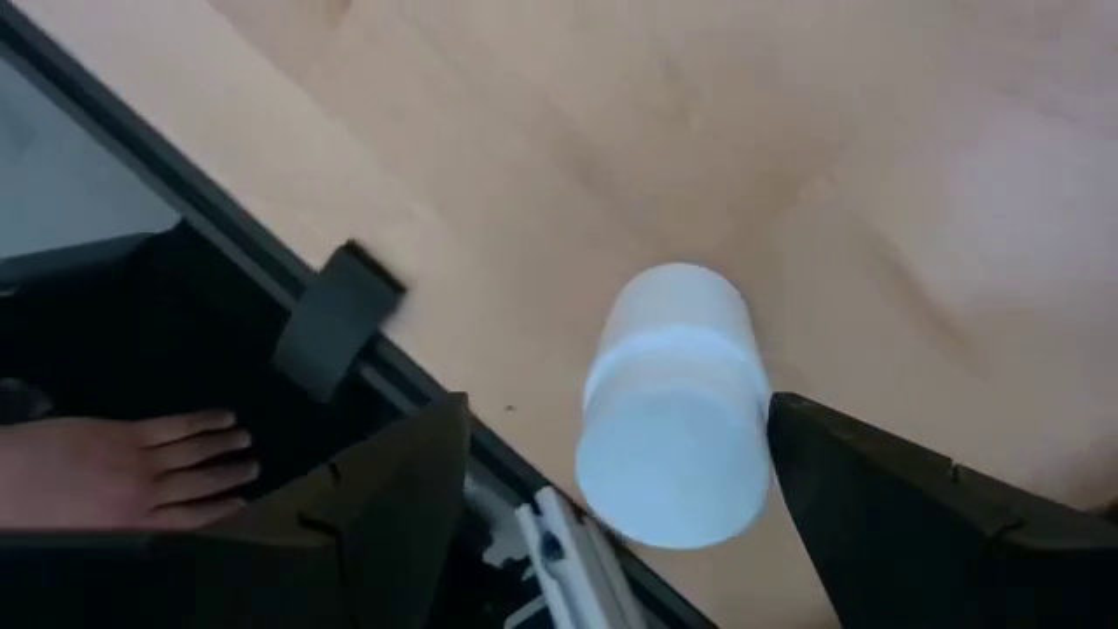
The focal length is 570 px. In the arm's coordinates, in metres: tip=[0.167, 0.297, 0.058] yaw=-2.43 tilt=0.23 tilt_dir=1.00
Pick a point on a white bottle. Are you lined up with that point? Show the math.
White bottle: at (673, 411)
Spot straight below the gripper: (617, 413)
Error right in the picture ≈ 0.010 m
Error up in the picture ≈ 0.003 m
Picture right, in the arm's axes = (cos(yaw), sin(yaw)) = (cos(-2.43), sin(-2.43)) = (-0.757, -0.653)
Picture up, in the arm's axes = (-sin(yaw), cos(yaw)) = (0.653, -0.757)
Move = error right × picture right + error up × picture up = 0.010 × (-0.757, -0.653) + 0.003 × (0.653, -0.757) = (-0.006, -0.009) m
New position = tip + move = (0.167, 0.297) + (-0.006, -0.009) = (0.161, 0.288) m
Distance to move = √((-0.006)² + (-0.009)²) = 0.011 m
Lined up (within 0.02 m)? 0.011 < 0.02, so yes
